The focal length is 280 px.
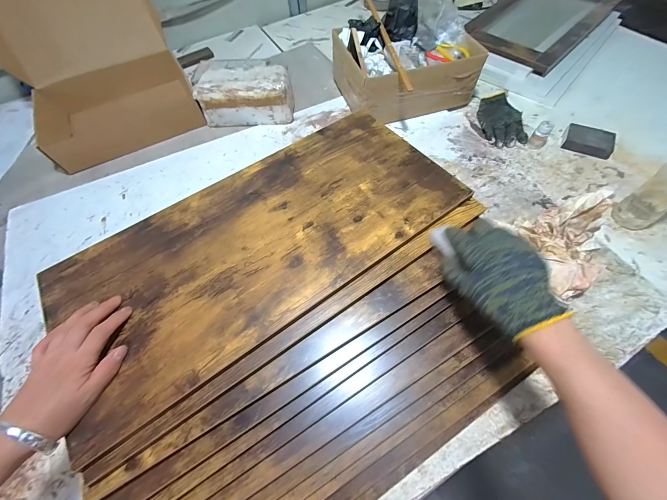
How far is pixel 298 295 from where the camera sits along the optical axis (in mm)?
363

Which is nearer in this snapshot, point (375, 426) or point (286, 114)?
point (375, 426)

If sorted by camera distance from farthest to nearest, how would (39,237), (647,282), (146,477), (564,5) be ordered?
(564,5) → (39,237) → (647,282) → (146,477)

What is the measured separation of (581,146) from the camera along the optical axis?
2.162 ft

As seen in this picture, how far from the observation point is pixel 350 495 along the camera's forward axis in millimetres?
358

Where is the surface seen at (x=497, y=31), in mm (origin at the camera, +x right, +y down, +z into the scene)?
(515, -687, 889)

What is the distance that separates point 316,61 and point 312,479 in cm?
105.0

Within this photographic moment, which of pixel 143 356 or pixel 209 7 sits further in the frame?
pixel 209 7

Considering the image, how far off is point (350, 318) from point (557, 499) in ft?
3.902

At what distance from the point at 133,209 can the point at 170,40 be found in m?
0.662

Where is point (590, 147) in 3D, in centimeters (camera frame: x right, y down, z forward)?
(59.4, -23.6, 65.3)

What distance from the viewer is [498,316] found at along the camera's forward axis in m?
0.304

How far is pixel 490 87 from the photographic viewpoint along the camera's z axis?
0.821m

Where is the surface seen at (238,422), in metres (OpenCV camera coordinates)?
(-0.110, 0.199, 0.325)

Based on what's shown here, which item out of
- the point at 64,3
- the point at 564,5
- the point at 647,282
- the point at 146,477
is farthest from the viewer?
the point at 564,5

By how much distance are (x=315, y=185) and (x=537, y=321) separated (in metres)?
0.341

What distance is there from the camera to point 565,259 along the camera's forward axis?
0.477 meters

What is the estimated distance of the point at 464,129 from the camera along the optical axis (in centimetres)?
73.0

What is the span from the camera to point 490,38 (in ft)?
2.751

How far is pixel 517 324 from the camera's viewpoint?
0.287m

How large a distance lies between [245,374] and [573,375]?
1.076 ft

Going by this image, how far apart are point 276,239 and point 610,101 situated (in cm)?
101.3

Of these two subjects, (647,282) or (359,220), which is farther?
(647,282)
